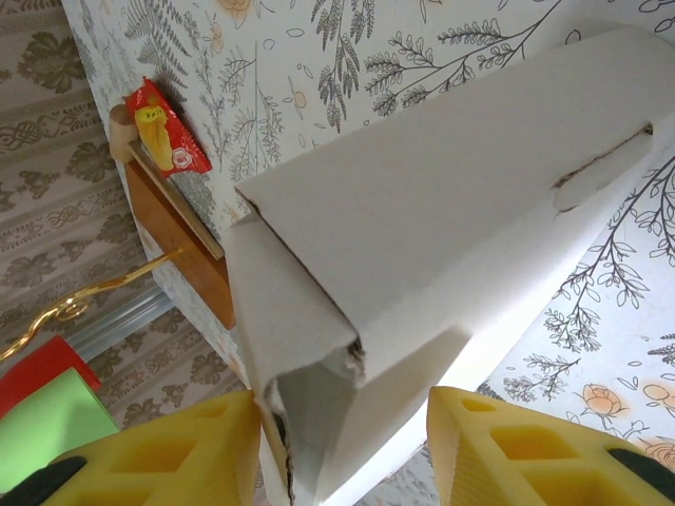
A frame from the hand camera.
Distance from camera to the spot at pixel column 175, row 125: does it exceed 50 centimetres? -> no
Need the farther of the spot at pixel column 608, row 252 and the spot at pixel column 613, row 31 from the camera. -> the spot at pixel column 608, row 252
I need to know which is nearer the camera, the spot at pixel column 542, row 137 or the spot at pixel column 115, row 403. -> the spot at pixel column 542, row 137
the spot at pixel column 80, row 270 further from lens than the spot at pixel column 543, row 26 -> yes
